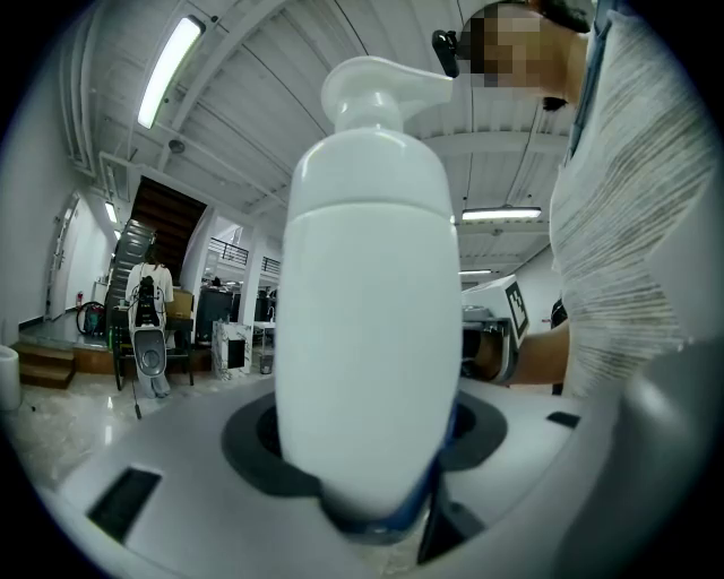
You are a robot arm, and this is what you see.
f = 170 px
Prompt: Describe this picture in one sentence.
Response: A white pump bottle is held in a gripper in a large indoor space with a white ceiling and long lights, with a person close by on the right and another figure in the background on the left.

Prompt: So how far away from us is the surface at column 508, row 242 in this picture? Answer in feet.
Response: That's 10.5 feet.

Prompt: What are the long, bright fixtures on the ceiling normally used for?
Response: They are used to light up the room.

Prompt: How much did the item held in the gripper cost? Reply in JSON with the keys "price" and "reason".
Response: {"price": null, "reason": "The photo doesn't show what it cost, so I can't tell."}

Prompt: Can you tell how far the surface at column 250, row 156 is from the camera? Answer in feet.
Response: Its depth is about 5.3 feet.

